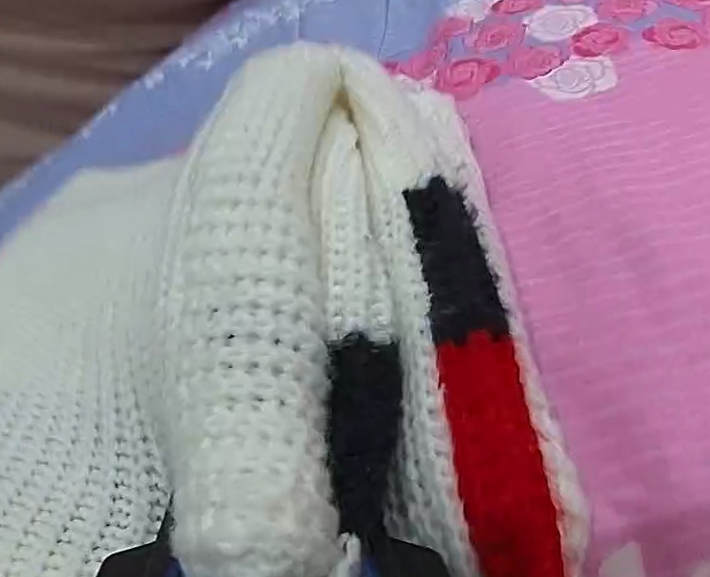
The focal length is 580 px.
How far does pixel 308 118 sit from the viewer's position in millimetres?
155

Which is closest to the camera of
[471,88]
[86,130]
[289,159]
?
[289,159]

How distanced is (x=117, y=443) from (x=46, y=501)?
0.021 meters

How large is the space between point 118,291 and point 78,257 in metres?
0.034

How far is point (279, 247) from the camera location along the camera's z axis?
0.121 meters

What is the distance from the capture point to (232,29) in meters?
0.493

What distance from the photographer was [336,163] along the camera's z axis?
15.5 centimetres

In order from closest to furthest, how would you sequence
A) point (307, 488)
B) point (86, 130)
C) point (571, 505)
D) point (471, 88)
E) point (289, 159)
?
point (307, 488) < point (571, 505) < point (289, 159) < point (471, 88) < point (86, 130)

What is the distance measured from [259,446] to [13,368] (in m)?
0.089

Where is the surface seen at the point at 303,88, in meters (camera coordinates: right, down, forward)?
(-0.014, -0.059, 0.164)

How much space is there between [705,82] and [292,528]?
0.736 feet

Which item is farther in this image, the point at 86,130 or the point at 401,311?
the point at 86,130

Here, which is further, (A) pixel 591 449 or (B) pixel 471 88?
(B) pixel 471 88

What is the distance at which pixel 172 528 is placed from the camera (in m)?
0.091

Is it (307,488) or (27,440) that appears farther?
(27,440)

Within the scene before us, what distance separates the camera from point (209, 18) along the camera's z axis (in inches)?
23.98

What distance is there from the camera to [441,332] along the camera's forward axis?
12.4 centimetres

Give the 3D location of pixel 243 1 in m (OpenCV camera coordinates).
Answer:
(-0.108, -0.308, 0.557)

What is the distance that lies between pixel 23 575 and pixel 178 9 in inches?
25.21

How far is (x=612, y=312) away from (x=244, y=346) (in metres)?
0.103

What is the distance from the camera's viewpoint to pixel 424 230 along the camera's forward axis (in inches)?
5.62

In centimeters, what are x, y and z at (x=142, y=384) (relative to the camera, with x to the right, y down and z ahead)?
(-4.8, 2.1, 12.5)

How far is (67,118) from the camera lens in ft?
2.235
